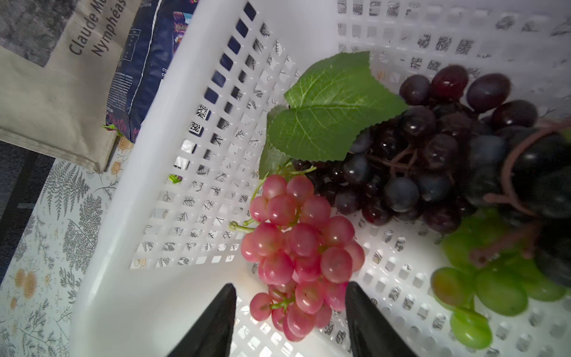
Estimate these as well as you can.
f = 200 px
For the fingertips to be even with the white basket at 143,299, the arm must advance 0.02 metres.
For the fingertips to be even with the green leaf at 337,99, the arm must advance 0.06 metres.
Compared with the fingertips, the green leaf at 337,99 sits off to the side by 0.03 metres to the right.
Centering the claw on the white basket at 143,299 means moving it 0.09 metres to the left and 0.03 metres down.
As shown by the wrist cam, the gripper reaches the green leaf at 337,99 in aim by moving up.
